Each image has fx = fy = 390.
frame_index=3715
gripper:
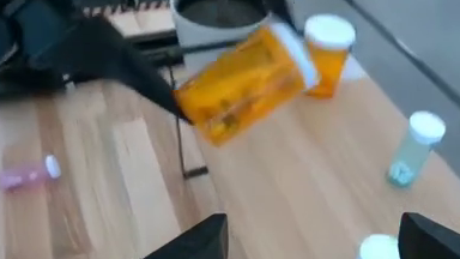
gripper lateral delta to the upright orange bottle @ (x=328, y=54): right 0.033 m
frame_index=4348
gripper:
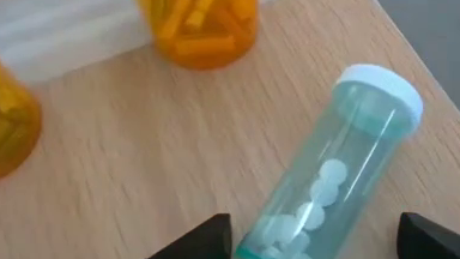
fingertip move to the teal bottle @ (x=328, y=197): right 0.003 m, then up 0.009 m, then forward 0.001 m
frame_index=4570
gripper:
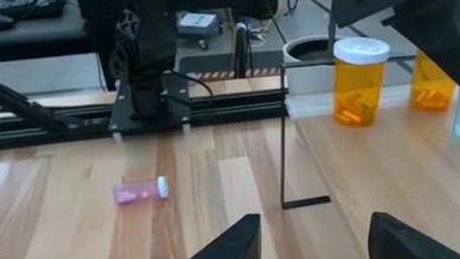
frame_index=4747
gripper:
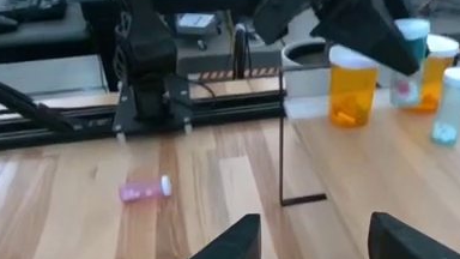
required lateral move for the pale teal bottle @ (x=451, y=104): right
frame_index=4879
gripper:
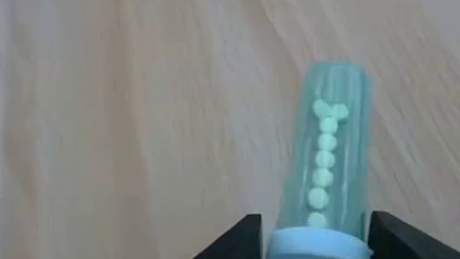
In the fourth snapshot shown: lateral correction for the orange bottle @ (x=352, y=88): right
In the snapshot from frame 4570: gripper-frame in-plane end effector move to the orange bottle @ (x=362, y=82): right 0.057 m, then up 0.006 m
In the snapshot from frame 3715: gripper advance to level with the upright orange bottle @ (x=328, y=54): 0.263 m
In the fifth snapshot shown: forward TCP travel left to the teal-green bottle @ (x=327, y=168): 0.011 m
